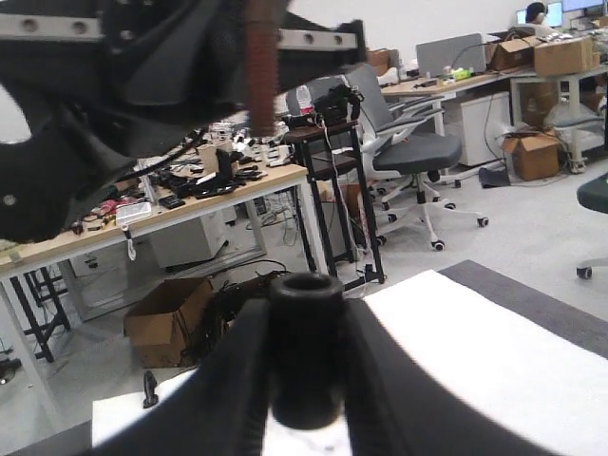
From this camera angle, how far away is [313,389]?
0.346 feet

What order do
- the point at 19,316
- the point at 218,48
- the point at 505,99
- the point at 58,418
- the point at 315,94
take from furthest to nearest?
1. the point at 505,99
2. the point at 19,316
3. the point at 315,94
4. the point at 58,418
5. the point at 218,48

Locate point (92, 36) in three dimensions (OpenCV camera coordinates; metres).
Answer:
(-0.074, -0.059, 0.163)

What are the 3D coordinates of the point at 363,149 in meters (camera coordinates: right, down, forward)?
(0.301, -0.293, 2.424)

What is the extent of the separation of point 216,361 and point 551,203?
2933 mm

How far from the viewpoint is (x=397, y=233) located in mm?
2772

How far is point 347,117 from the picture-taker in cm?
206.7

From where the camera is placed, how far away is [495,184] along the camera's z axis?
10.270 ft

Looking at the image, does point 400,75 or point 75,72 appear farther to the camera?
point 400,75

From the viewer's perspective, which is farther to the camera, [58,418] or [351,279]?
[351,279]

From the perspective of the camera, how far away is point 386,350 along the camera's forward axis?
9.1 cm

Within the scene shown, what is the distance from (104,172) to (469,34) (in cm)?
354.4

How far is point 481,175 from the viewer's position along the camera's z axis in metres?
3.310

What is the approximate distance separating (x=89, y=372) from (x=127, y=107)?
7.615 ft

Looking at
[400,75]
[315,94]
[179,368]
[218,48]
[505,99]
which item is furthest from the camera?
[400,75]

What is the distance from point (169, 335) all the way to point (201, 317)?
0.539 ft

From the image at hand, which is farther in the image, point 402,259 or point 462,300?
point 402,259

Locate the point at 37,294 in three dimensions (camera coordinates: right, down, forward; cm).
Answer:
(-162.1, 53.9, 284.8)

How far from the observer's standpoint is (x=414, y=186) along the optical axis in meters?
2.802

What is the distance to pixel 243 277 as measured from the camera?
8.630ft

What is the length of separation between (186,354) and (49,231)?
1853mm

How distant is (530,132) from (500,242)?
111.0 centimetres

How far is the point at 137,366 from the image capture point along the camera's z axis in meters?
2.102
